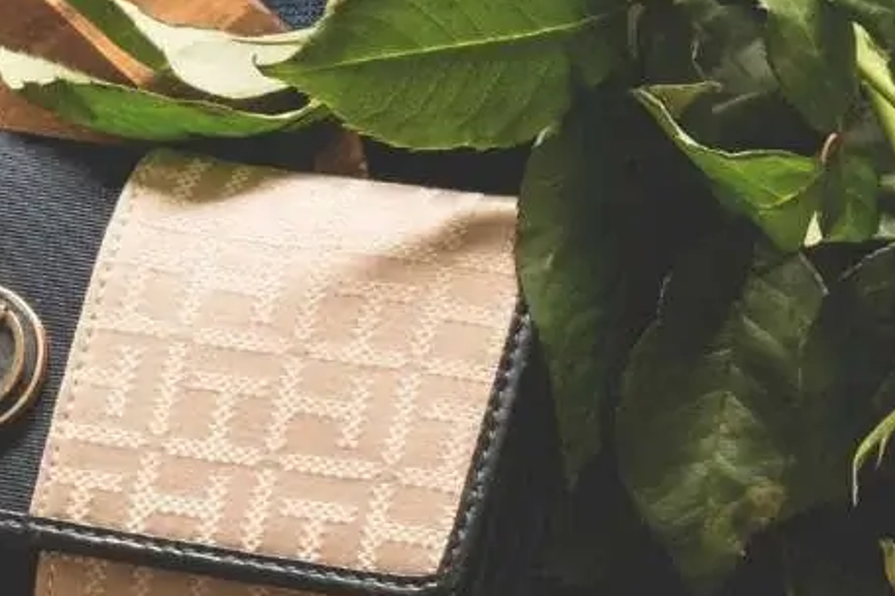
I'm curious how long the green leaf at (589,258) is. approx. 69 mm
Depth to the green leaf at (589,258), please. approx. 636 mm
